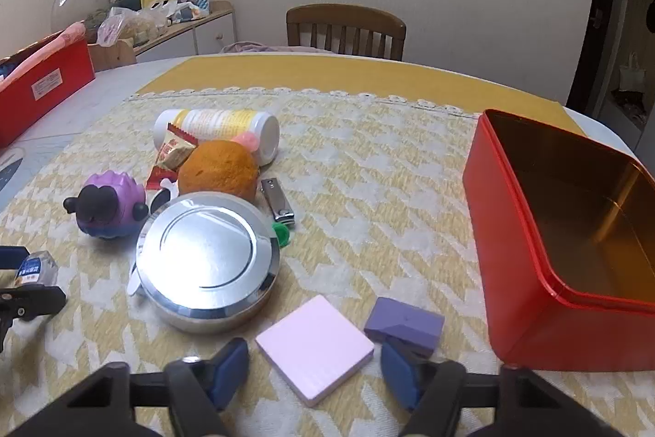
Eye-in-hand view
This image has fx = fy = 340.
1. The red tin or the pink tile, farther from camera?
the red tin
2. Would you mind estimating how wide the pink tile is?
4.2 cm
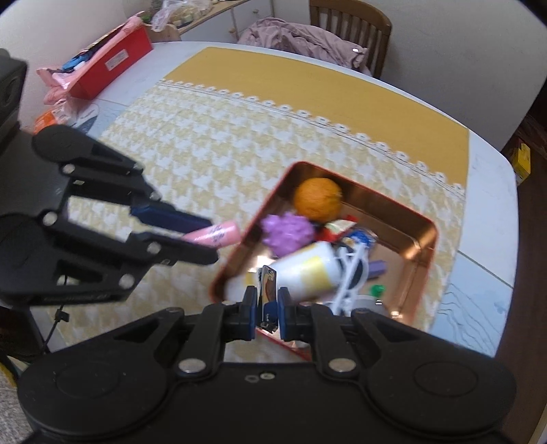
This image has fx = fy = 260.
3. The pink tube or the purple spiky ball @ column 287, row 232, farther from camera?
the purple spiky ball
